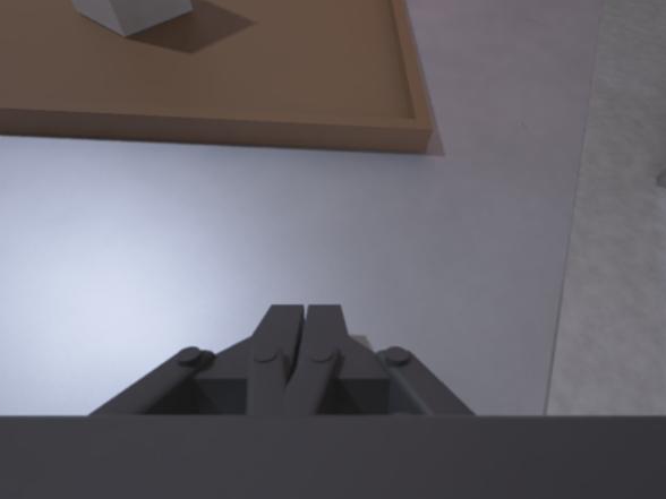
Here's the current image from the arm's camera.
Q1. Give the depth of the surface at <163, 275> relative to the camera. Use meters.
A1. 0.108

Q2. The tray seen at <210, 66> is how far from the camera? Use meters.
A2. 0.170

Q3. What's the camera depth reading for the surface at <48, 235>? Use meters.
A3. 0.115

Q4. Checking: how far is the surface at <500, 16> from the tray seen at <210, 66>? Use meters.
A4. 0.189

Q5. which of the surface at <500, 16> and the surface at <612, 86> does the camera see from farther away
A5. surface at <612, 86>

Q6. Is the gap between the camera and the surface at <131, 242> smaller than 0.05 m? Answer yes or no.
A6. no

Q7. What is the true 3D distance from the surface at <131, 242> to the surface at <646, 261>? Use meters.
A7. 1.649

